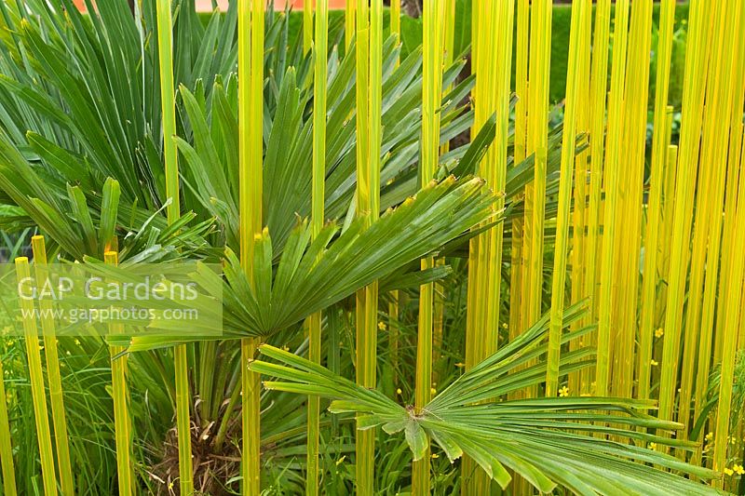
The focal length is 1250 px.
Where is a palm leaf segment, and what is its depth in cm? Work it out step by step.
Pixel: (515, 422)
Opposite edges: (250, 367), (712, 475)
Span in pixels = √((712 - 250)² + (475 - 367)²) = 474 px
Actual span ≈ 67.2 cm
Distance = focal length × actual span / span in pixels = 1250 × 67.2 / 474 = 177.2 cm
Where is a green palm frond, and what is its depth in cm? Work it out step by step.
Pixel: (338, 260)
Opposite edges: (131, 349), (492, 195)
Span in pixels = √((492 - 131)² + (349 - 195)²) = 392 px
Actual span ≈ 55.5 cm
Distance = focal length × actual span / span in pixels = 1250 × 55.5 / 392 = 177.0 cm
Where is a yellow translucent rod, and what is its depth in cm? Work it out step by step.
Pixel: (59, 382)
Opposite edges: (31, 239), (74, 492)
Span in pixels = √((74 - 31)² + (492 - 239)²) = 257 px
Actual span ≈ 39.1 cm
Distance = focal length × actual span / span in pixels = 1250 × 39.1 / 257 = 190.2 cm
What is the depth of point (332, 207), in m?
2.016
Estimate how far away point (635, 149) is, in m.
2.055
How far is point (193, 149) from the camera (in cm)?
178.5
